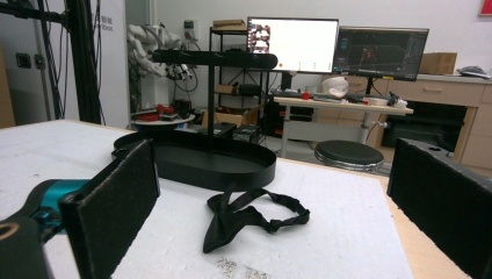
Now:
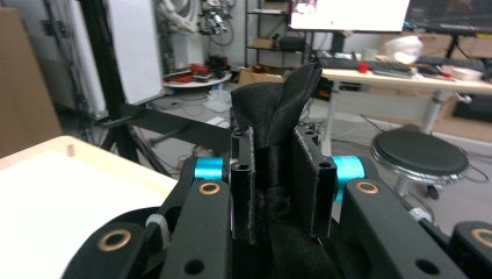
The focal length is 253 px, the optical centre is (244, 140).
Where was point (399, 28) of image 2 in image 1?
[329, 70]
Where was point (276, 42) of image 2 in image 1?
[236, 88]
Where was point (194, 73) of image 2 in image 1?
[160, 113]
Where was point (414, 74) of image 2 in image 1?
[343, 101]
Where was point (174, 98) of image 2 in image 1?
hidden
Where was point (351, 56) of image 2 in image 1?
[297, 91]
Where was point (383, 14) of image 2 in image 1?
[317, 60]
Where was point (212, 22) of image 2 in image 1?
[179, 69]
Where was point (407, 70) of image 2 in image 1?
[338, 99]
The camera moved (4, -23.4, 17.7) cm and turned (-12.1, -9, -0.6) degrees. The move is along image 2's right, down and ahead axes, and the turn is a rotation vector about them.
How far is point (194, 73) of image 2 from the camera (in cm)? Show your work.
Same point in image 1: (160, 113)
Lens distortion: small
Corrected for the turn = (160, 113) rotated by (12.1, 9, 0.6) degrees = (200, 58)
Shift in y = 58 − 73 = -15 px
Pixels from centre = 58 − 140 = -82 px
Depth = (focal length × move down − pixels from centre × move ahead) ÷ shift = (253 × (-23.4) − (-82) × 17.7) ÷ (-15) = (-5920.2 − (-1451.4)) ÷ (-15) = -4468.8 ÷ (-15) = 297.9 cm
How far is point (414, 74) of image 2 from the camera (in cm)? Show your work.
Same point in image 1: (343, 101)
Lens distortion: small
Corrected for the turn = (343, 101) rotated by (12.1, 9, 0.6) degrees = (401, 39)
Shift in y = 39 − 74 = -35 px
Pixels from centre = 39 − 140 = -101 px
Depth = (focal length × move down − pixels from centre × move ahead) ÷ shift = (253 × (-23.4) − (-101) × 17.7) ÷ (-35) = (-5920.2 − (-1787.7)) ÷ (-35) = -4132.5 ÷ (-35) = 118.1 cm
